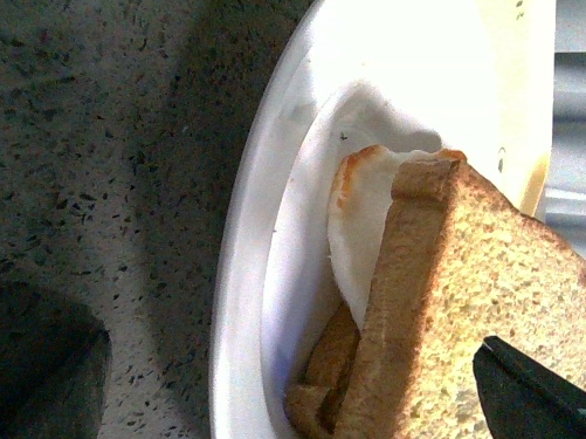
**Question:** gripper to the plate located at (257, 256) move?? left right up down fwd back
Answer in centimeters.
**Answer:** 0.6 cm left; 2.2 cm up; 0.3 cm forward

**Question:** alignment move for the pale white filling located at (362, 223) in centimeters?
**Answer:** 2.9 cm right; 0.3 cm up

**Question:** How far does the arm still need to advance before the fingertips are even with the pale white filling located at (362, 223) in centimeters?
**Answer:** Around 5.6 cm

